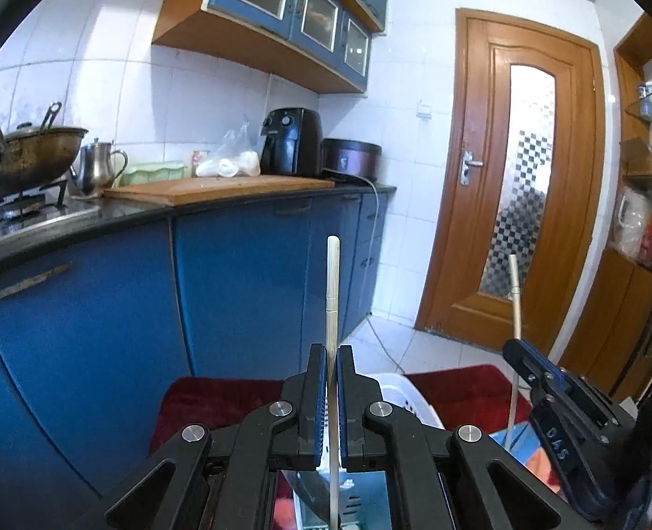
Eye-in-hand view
Prompt: Find the real distance, not the image one, between the surface at (348, 198) and the surface at (340, 42). I need it in cm. Answer in JSON.
Response: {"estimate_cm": 78}

Prompt: Find the real distance, not the image one, between the surface at (303, 501) and the surface at (161, 259). I need it in cm. Answer in JSON.
Response: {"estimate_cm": 46}

Prompt: Find the real distance, not the image one, between the surface at (498, 384) and the surface at (109, 352). I need it in cm. Answer in JSON.
Response: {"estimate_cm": 68}

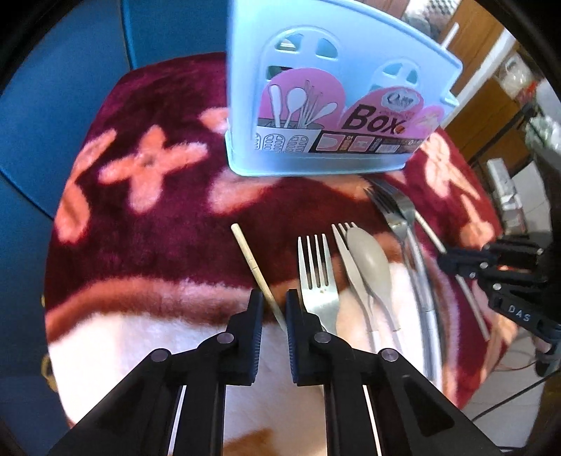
Prompt: Find the real distance, not the image one, between the surface at (220, 289) and the surface at (181, 261). I need it in cm. Answer in JSON.
Response: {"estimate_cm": 3}

Prompt: Find the real distance, not the image one, between the surface at (207, 249) and the surface at (250, 188). I need it in cm. Answer in JSON.
Response: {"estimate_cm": 6}

Prompt: Find the real distance, not the image one, between the surface at (291, 199) and the surface at (383, 181). I need it in cm. Answer in JSON.
Response: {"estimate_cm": 10}

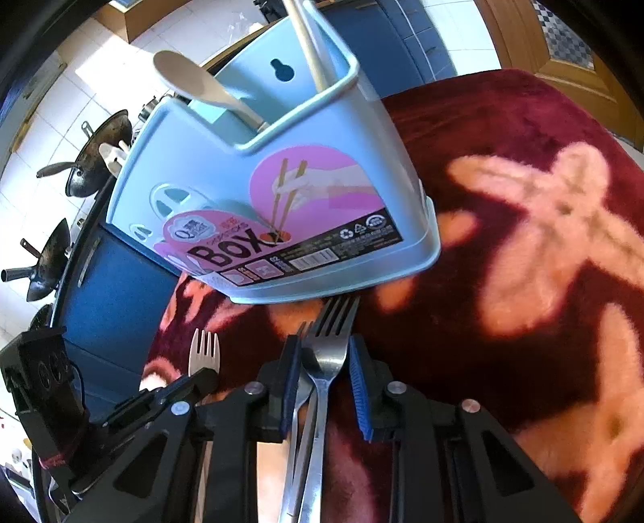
Prompt: Find the real distance, not the image one, between the surface at (421, 225) and the surface at (340, 416). I need it in cm. Answer in JSON.
Response: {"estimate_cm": 10}

Prompt: Find the real distance, not the image one, between the surface at (328, 412) and the surface at (332, 282). I need it in cm. Answer in JSON.
Response: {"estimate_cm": 7}

Prompt: Find the real distance, not the image one, between the surface at (448, 222) and the surface at (456, 302). I need it in cm. Answer in JSON.
Response: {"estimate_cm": 5}

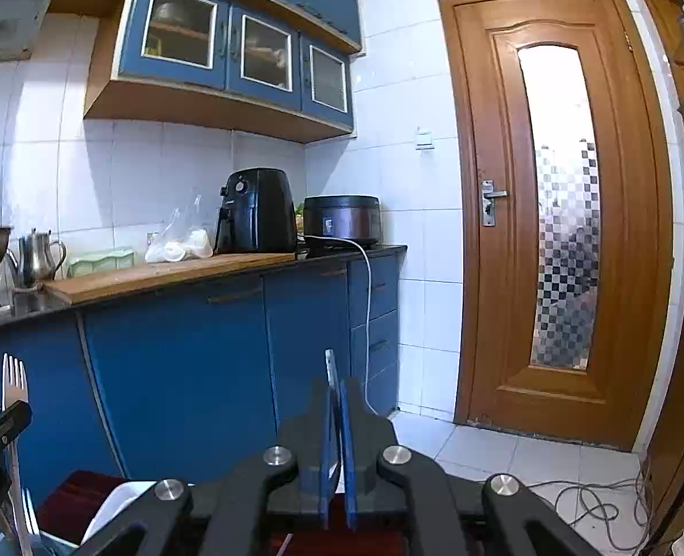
Prompt: Find the real distance, not the image one, between the surface at (129, 380) and the surface at (458, 113). I need it in cm. Answer in JSON.
Response: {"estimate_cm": 142}

Prompt: Find the real distance, not the image one, between the surface at (526, 321) and the surface at (469, 95). I need it in cm. Answer in JSON.
Response: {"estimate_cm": 93}

Prompt: Find the real distance, not the image one, between the surface at (468, 89) and the surface at (381, 476). I need it in cm. Answer in JSON.
Response: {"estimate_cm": 149}

